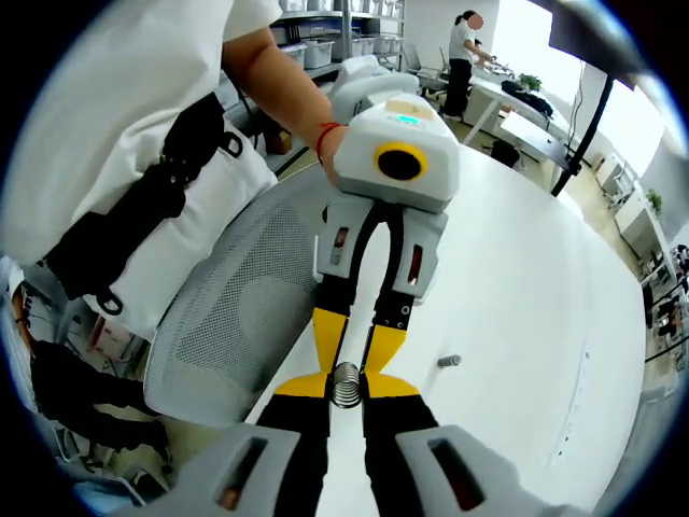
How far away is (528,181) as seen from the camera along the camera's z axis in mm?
510

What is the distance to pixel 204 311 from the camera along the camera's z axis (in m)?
0.25

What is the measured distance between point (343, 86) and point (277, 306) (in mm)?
312

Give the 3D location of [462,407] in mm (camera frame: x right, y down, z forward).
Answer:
(174, 214, 266)

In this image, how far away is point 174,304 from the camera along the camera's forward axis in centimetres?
21.1

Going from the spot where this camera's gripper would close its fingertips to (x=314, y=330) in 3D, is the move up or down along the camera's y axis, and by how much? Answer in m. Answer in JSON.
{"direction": "up", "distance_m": 0.023}

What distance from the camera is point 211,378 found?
0.798ft

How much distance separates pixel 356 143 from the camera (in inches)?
4.09

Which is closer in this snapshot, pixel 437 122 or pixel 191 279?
pixel 437 122

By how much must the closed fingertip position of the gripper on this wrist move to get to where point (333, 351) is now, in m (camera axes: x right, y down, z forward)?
(-0.013, -0.011, 0.006)

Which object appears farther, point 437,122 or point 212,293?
point 212,293

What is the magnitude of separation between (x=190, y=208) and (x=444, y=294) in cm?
37.3

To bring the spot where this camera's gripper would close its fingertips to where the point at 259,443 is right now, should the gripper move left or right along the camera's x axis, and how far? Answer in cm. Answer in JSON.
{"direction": "left", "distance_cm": 3.0}

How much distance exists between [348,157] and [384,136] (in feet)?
0.09

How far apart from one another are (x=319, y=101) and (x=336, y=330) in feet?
0.75

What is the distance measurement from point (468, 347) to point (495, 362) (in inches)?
2.42

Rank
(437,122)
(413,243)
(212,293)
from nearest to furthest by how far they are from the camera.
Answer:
1. (437,122)
2. (413,243)
3. (212,293)

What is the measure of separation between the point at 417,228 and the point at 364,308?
0.22 meters

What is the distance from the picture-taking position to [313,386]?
8.7 cm

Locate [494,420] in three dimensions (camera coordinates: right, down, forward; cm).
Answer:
(23.7, 24.8, 24.7)

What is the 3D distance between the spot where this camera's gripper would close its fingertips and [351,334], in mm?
209

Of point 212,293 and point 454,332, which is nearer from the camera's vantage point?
point 212,293

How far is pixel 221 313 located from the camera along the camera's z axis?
269 millimetres

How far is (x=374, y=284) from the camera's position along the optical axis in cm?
36.8

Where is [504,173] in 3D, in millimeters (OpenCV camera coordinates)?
(466, -279, 518)

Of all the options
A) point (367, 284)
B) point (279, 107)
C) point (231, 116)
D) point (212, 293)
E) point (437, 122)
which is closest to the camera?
point (437, 122)

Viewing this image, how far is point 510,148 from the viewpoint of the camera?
139.7 centimetres
